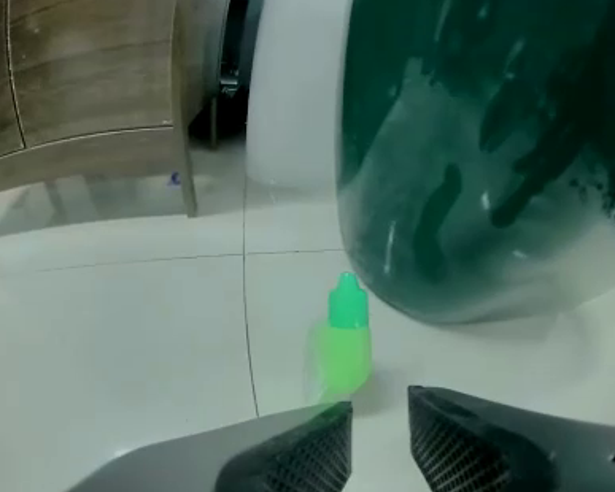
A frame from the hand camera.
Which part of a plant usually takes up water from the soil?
The roots
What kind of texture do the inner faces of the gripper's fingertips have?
A crosshatched grid texture
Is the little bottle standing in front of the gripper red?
No, it's green.
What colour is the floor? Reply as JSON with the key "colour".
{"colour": "white"}
Given the bottle at 342,342 and pixel 418,315, return the one closer to the camera.
The bottle at 342,342 is nearer.
Please tell me the depth of pixel 386,416 as seen from the camera. I need it in mm.
I'd say 271 mm.
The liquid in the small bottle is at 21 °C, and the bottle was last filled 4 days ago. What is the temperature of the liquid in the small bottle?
The liquid in the small bottle is at 21 °C.
